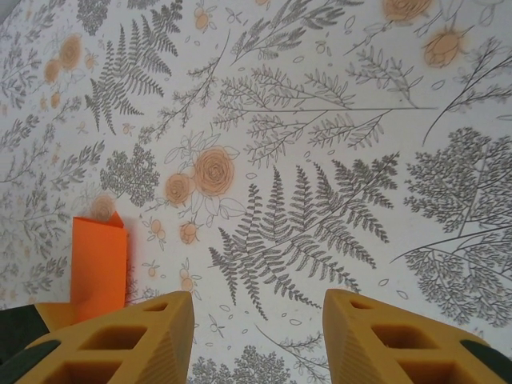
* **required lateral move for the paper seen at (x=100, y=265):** left
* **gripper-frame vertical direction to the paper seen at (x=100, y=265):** down
